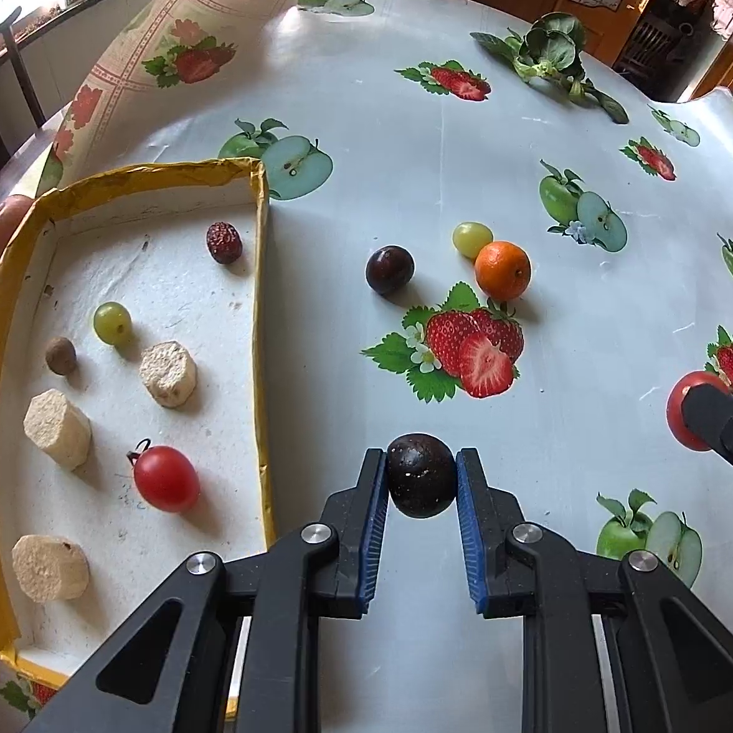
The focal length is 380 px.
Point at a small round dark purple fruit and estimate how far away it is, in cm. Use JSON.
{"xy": [421, 482], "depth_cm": 11.0}
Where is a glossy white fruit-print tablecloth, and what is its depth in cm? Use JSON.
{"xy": [377, 140], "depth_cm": 25.9}
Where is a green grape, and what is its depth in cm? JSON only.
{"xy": [472, 238], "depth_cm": 23.4}
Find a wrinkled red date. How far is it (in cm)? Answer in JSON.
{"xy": [225, 243], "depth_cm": 19.3}
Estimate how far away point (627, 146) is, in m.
0.346
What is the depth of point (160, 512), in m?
0.147
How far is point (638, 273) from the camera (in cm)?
28.0
